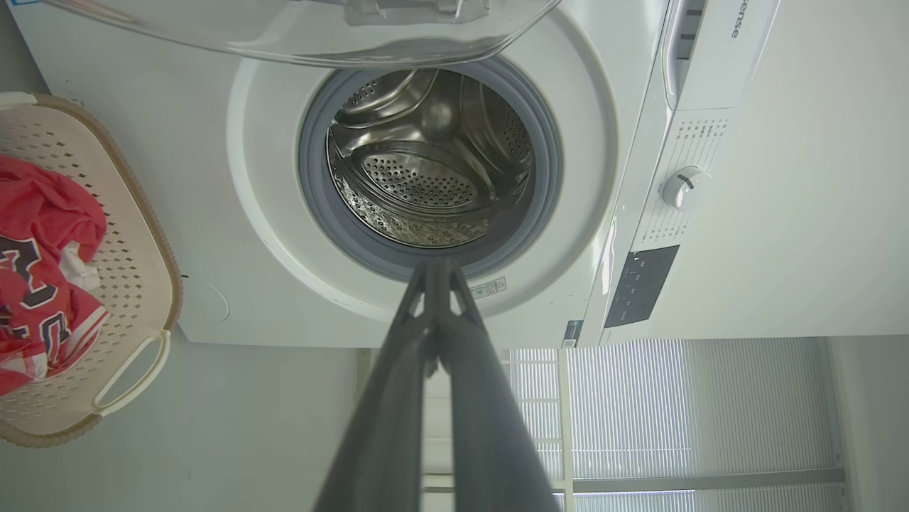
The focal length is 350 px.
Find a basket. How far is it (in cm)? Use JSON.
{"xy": [140, 286], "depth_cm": 45.4}
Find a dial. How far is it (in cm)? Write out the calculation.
Position in the image: (686, 189)
Endpoints: (672, 206), (700, 170)
Apparent size = √((700 − 672)² + (206 − 170)²) = 46 px
Actual size ≈ 5.5 cm
Distance from the camera = focal length × actual size / apparent size = 350 × 5.5 / 46 = 41.8 cm
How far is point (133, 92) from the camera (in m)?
0.39
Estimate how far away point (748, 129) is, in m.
0.42
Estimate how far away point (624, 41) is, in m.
0.35
